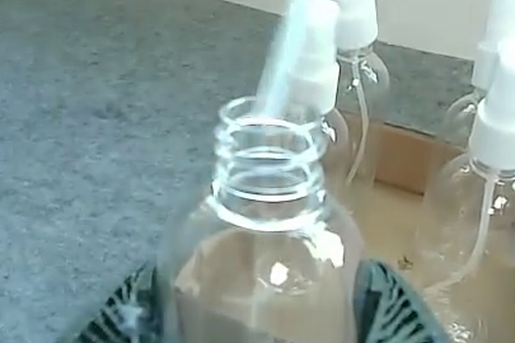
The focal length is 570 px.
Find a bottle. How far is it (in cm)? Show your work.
Location: (258, 264)
Endpoints: (159, 285), (354, 285)
Size in the image = 354 - 159 = 195 px
Real size ~ 3.6 cm
Depth = focal length * real size / size in the image = 570 * 3.6 / 195 = 10.5 cm
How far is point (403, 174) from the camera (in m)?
0.34
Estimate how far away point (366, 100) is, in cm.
28.1
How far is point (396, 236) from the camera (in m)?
0.32
